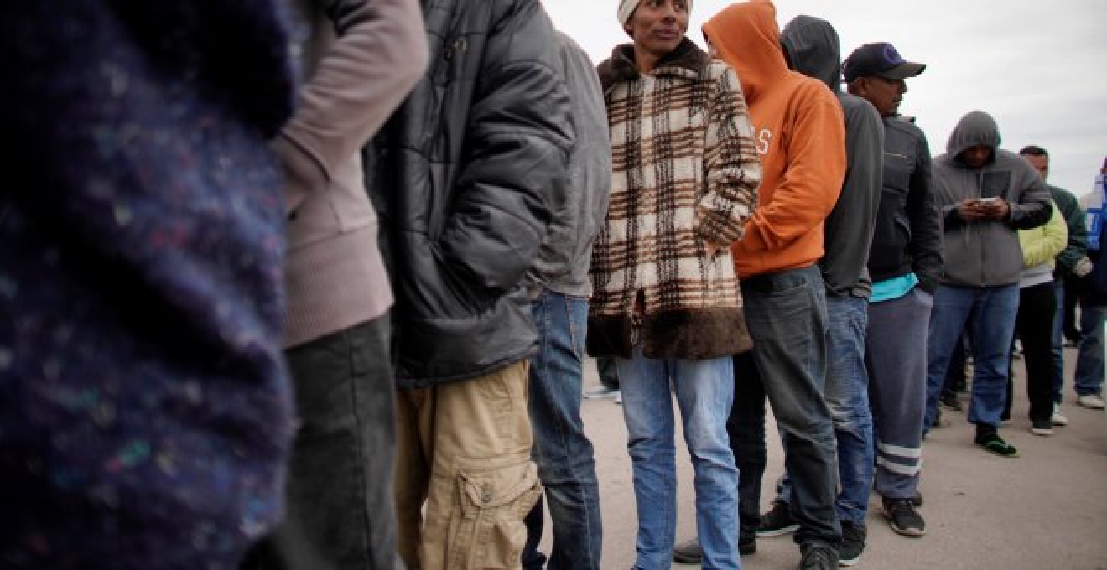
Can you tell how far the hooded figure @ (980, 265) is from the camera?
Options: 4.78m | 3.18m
4.78m

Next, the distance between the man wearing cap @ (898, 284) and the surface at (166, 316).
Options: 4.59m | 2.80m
2.80m

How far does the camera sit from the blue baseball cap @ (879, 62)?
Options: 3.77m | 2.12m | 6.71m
3.77m

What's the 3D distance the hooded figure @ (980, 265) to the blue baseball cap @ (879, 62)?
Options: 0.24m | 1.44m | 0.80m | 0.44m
1.44m

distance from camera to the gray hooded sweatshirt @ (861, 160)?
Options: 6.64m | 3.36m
3.36m

